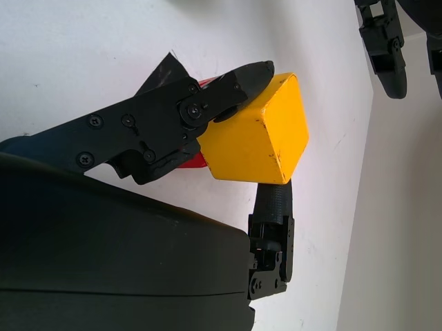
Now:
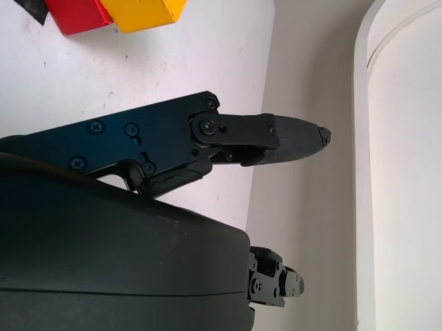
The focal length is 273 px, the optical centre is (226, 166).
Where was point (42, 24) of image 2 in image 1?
hidden
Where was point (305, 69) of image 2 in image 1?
[409, 156]
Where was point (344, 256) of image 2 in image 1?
out of view
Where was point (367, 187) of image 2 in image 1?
out of view
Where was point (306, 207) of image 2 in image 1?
out of view
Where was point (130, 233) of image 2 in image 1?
on the gripper
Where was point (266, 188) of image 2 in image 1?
[359, 302]
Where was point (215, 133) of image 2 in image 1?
on the gripper
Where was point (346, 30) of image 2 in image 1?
out of view
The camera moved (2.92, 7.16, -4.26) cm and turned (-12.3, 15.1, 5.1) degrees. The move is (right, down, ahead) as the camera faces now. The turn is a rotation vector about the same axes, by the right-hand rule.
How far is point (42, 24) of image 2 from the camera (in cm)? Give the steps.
Match in image 1: hidden, so can't triangulate
Depth ≈ 20.4 cm
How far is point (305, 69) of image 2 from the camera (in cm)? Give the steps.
Match in image 1: (409, 156)
Lens distortion: small
With the camera's turn undone = (409, 156) rotated by (12.3, -15.1, -5.1) degrees = (319, 89)
Shift in y = 89 − 69 = 20 px
Pixels from centre = 89 − 166 = -77 px
Depth = (focal length × move down − pixels from centre × move ahead) ÷ shift = (273 × 7.16 − (-77) × (-4.26)) ÷ 20 = (1954.68 − 328.02) ÷ 20 = 1626.66 ÷ 20 = 81.3 cm
